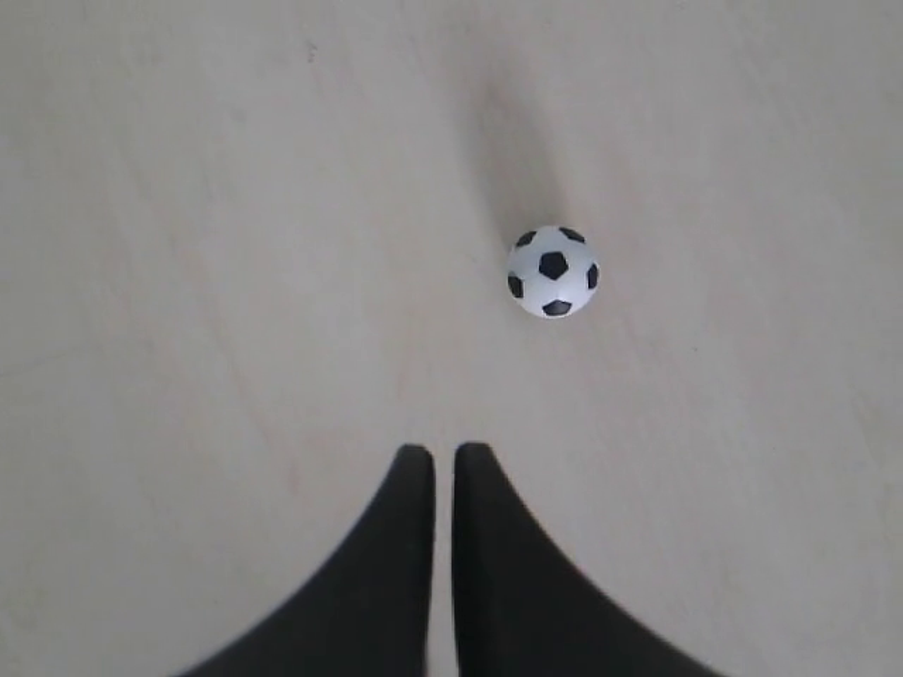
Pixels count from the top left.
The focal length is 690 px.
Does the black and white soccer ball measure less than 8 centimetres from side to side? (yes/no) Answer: Yes
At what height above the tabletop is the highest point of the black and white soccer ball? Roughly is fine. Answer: 4 centimetres
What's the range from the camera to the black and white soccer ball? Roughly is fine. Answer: 25 centimetres
